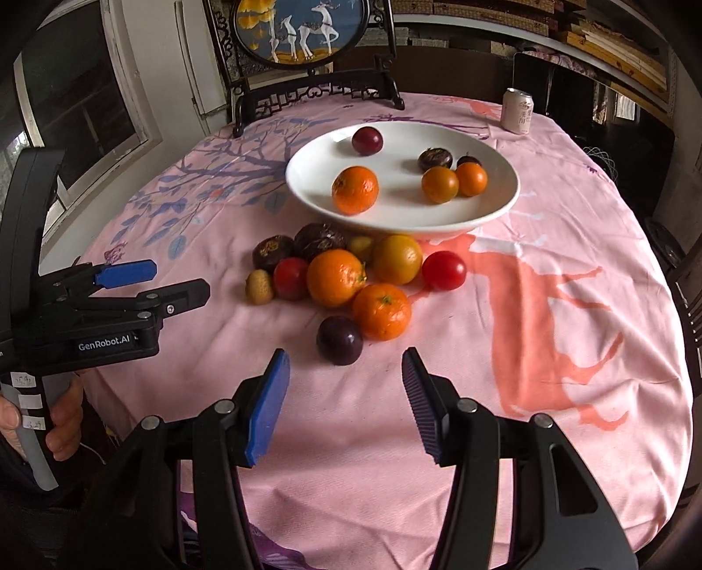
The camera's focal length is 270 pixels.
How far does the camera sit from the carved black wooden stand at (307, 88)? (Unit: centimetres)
It's roughly 50.8 centimetres from the lens.
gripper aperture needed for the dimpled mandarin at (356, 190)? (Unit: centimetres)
Maybe 4.3 centimetres.
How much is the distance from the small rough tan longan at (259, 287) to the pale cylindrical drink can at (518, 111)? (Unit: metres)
Roughly 0.541 metres in a straight line.
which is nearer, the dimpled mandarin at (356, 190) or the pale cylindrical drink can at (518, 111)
The dimpled mandarin is closer.
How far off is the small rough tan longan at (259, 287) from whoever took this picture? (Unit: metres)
Somewhere near 0.193 metres.
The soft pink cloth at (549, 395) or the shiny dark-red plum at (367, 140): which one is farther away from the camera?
The shiny dark-red plum is the more distant one.
